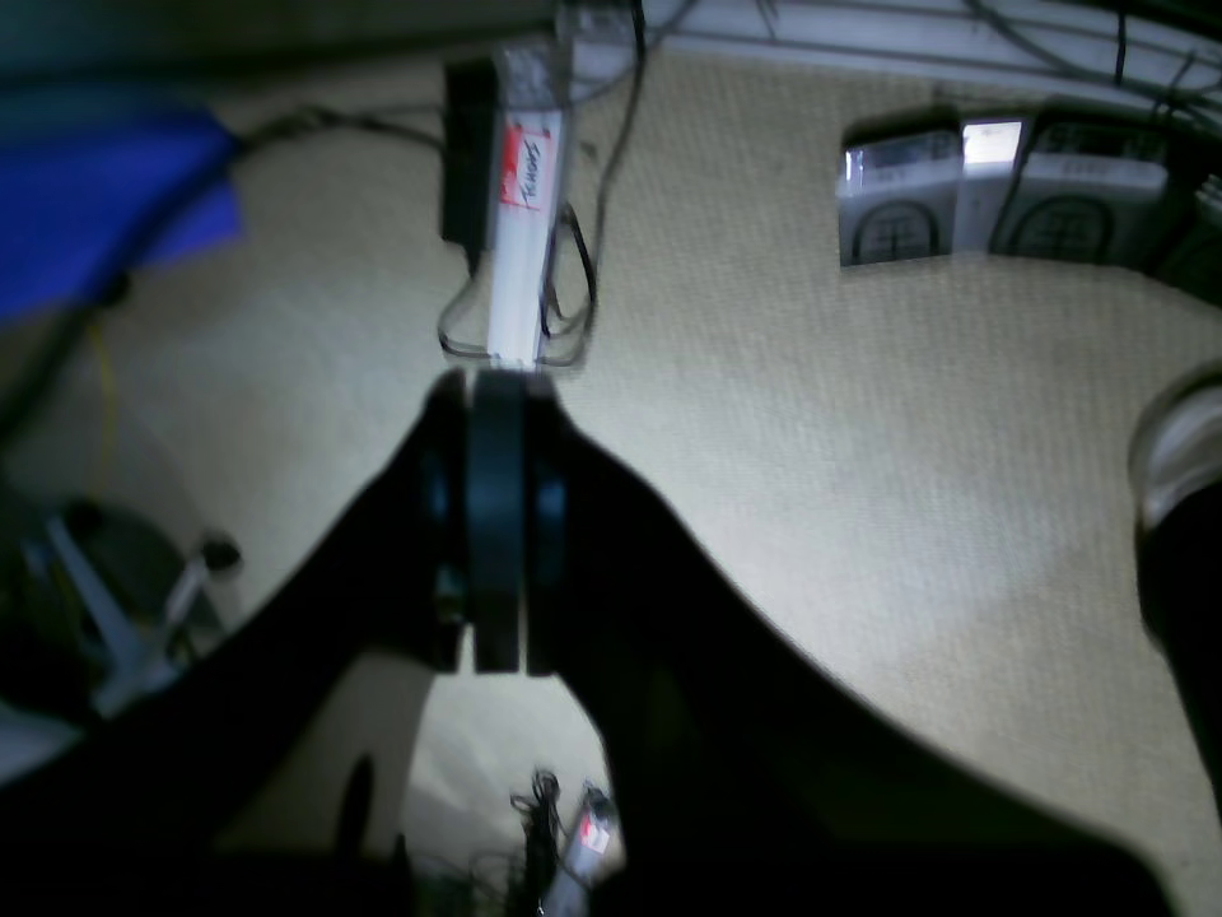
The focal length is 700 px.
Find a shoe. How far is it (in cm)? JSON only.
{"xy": [1202, 431], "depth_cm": 60.9}
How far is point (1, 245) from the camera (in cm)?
19.0
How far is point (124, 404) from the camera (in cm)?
133.2
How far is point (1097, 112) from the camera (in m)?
0.529
